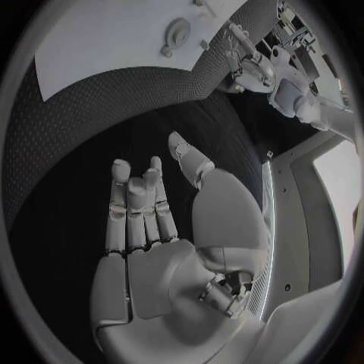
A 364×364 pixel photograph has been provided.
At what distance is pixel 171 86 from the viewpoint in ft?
0.98

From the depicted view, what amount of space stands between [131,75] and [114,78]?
0.135 feet

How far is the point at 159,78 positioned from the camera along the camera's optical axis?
0.22 metres

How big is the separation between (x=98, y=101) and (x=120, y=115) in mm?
88

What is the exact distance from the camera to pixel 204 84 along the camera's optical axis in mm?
444

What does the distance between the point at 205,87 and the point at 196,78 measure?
0.18 m

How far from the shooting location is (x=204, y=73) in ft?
1.12

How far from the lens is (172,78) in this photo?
10.30 inches

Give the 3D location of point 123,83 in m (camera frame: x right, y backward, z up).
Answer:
(-0.119, -0.161, 0.168)

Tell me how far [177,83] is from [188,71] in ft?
0.17

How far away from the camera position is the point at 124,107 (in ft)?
0.73

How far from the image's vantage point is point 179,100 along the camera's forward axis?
16.57 inches

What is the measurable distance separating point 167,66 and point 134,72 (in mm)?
97

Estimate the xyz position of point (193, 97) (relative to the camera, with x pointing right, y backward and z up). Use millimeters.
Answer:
(80, -503, 384)

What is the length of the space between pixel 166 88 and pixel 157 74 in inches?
3.25

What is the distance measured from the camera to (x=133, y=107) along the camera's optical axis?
25.0 cm

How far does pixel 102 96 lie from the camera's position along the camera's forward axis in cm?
14.5

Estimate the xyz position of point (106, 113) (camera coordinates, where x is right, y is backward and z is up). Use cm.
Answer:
(-17.3, -18.6, 13.1)
